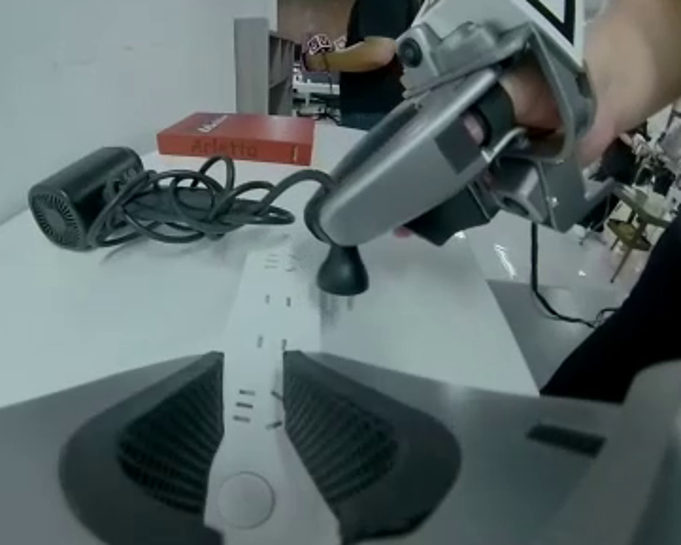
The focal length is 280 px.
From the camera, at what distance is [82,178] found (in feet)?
0.544

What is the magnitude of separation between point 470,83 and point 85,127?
0.486 meters

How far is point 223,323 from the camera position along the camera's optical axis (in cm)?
18.5

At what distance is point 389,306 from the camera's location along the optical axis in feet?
0.747

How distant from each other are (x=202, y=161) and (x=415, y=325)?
364 mm

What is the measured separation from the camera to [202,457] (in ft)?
0.308

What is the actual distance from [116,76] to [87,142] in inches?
5.57

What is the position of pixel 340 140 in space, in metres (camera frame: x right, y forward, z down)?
(0.011, 0.536, -0.258)

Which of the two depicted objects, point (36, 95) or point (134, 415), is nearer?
point (134, 415)

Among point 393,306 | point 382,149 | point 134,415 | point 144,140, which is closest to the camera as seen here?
point 134,415

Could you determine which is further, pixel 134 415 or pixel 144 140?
pixel 144 140

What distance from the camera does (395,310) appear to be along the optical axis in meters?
0.226

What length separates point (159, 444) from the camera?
0.220 ft

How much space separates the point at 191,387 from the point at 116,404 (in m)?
0.027

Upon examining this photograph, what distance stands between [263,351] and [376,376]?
76 mm

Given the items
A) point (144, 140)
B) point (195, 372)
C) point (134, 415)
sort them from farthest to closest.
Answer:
point (144, 140) → point (195, 372) → point (134, 415)

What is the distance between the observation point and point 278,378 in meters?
0.148

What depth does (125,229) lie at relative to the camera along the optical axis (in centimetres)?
20.1

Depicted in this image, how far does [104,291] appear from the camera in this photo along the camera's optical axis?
173 mm

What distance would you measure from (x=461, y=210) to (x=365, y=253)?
0.100m

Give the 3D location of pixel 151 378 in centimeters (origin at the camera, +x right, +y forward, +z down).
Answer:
(-6.0, 8.0, 3.9)

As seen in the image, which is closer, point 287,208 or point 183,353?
point 183,353

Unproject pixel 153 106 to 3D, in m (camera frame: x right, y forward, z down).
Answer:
(-0.375, 0.439, -0.349)
